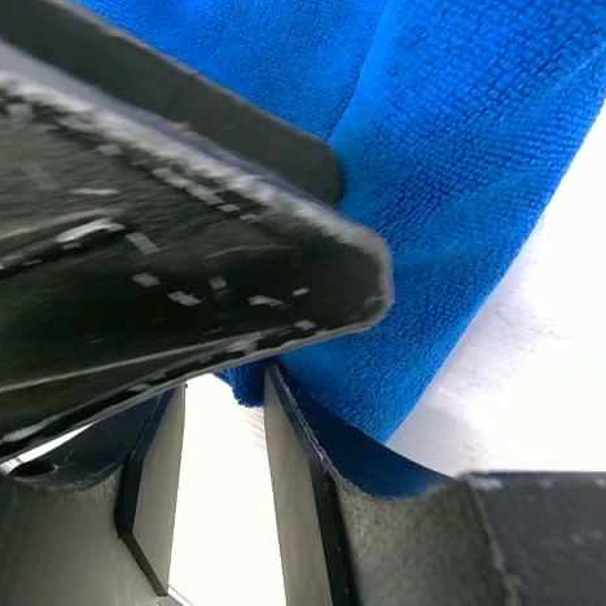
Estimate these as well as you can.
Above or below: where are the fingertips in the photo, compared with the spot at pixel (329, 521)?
above
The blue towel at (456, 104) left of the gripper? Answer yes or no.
no
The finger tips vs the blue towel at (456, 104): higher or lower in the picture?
lower
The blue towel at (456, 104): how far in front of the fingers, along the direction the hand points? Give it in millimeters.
16 mm
